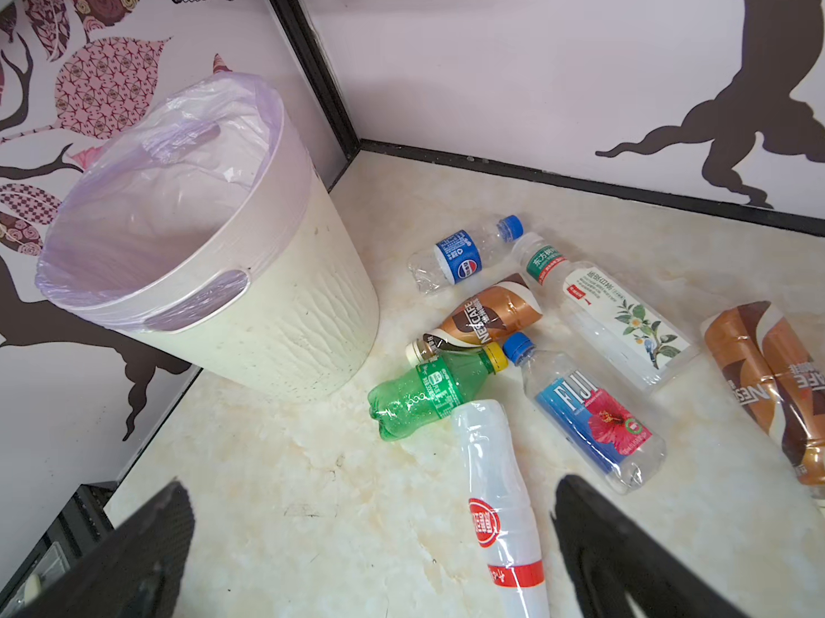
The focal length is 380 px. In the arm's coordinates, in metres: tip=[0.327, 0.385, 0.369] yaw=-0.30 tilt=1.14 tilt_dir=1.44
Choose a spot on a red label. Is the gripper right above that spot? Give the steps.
Red label: at (485, 518)
Spot straight below the gripper: (493, 558)
Gap right in the picture ≈ -0.001 m
Gap up in the picture ≈ 0.027 m
Picture right, in the arm's axes = (cos(yaw), sin(yaw)) = (cos(-0.30), sin(-0.30)) = (0.955, -0.296)
Picture up, in the arm's axes = (-sin(yaw), cos(yaw)) = (0.296, 0.955)
Move = gap right × picture right + gap up × picture up = -0.001 × (0.955, -0.296) + 0.027 × (0.296, 0.955) = (0.007, 0.026) m
Target = tip + move = (0.327, 0.385) + (0.007, 0.026) = (0.334, 0.411) m
Distance to move = √(0.007² + 0.026²) = 0.027 m
Lined up (within 0.02 m)? 0.027 ≥ 0.02, so no
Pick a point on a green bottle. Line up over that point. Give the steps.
Green bottle: at (414, 399)
Spot straight below the gripper: (493, 558)
Gap right in the picture ≈ -0.055 m
Gap up in the picture ≈ 0.134 m
Picture right, in the arm's axes = (cos(yaw), sin(yaw)) = (cos(-0.30), sin(-0.30)) = (0.955, -0.296)
Picture up, in the arm's axes = (-sin(yaw), cos(yaw)) = (0.296, 0.955)
Move = gap right × picture right + gap up × picture up = -0.055 × (0.955, -0.296) + 0.134 × (0.296, 0.955) = (-0.013, 0.144) m
Target = tip + move = (0.327, 0.385) + (-0.013, 0.144) = (0.314, 0.529) m
Distance to move = √((-0.013)² + 0.144²) = 0.145 m
Lined up already (within 0.02 m)? 0.145 ≥ 0.02, so no
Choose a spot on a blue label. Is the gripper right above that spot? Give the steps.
Blue label: at (456, 246)
Spot straight below the gripper: (493, 558)
Gap right in the picture ≈ 0.019 m (measured in the arm's xy plane; from this camera angle, the point appears left of the landing spot)
Gap up in the picture ≈ 0.311 m
Picture right, in the arm's axes = (cos(yaw), sin(yaw)) = (cos(-0.30), sin(-0.30)) = (0.955, -0.296)
Picture up, in the arm's axes = (-sin(yaw), cos(yaw)) = (0.296, 0.955)
Move = gap right × picture right + gap up × picture up = 0.019 × (0.955, -0.296) + 0.311 × (0.296, 0.955) = (0.110, 0.291) m
Target = tip + move = (0.327, 0.385) + (0.110, 0.291) = (0.437, 0.676) m
Distance to move = √(0.110² + 0.291²) = 0.311 m
Lined up (within 0.02 m)? 0.311 ≥ 0.02, so no
